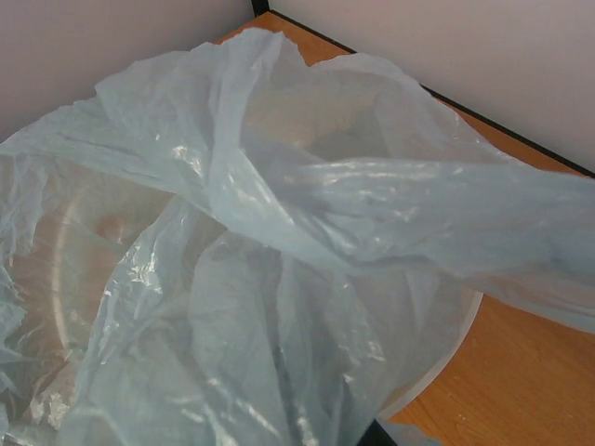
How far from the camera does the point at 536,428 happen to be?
36.2 centimetres

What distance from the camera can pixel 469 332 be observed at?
41.8 centimetres

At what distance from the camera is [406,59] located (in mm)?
651

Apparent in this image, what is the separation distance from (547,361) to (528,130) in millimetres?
347

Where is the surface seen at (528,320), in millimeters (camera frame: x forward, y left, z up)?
(416, -267, -114)

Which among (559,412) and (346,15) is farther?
(346,15)

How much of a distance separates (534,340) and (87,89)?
0.88 m

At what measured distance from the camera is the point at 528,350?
1.310 feet

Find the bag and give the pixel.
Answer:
[280,233]

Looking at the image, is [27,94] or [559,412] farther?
[27,94]

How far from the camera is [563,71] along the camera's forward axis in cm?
46.5

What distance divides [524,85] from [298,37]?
45.4cm

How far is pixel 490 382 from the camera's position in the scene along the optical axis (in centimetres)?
38.8

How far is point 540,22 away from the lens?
17.76 inches

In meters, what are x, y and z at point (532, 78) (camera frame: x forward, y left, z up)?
(0.502, -0.328, 0.199)

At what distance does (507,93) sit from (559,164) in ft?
0.43

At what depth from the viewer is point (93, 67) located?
0.73 metres

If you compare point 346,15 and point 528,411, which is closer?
point 528,411
